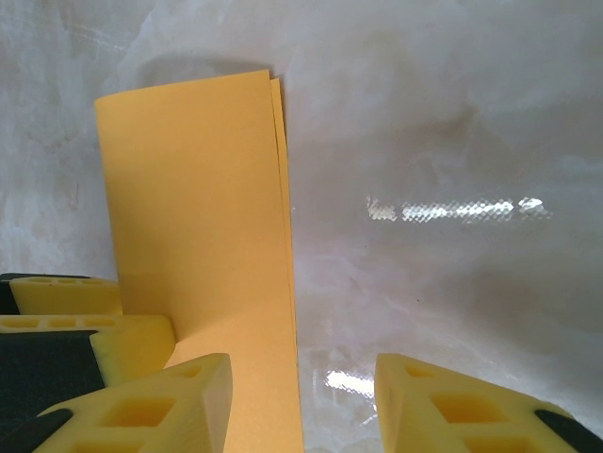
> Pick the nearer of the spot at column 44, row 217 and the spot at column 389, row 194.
The spot at column 389, row 194.
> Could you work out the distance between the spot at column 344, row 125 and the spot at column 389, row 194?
2.7 centimetres.
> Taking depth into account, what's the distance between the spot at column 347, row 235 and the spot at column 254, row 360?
7.0 centimetres.
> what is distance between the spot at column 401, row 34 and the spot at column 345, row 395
12.1 centimetres.
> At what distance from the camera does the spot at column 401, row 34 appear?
10.7 centimetres.
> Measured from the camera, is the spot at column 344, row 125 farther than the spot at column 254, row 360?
No.
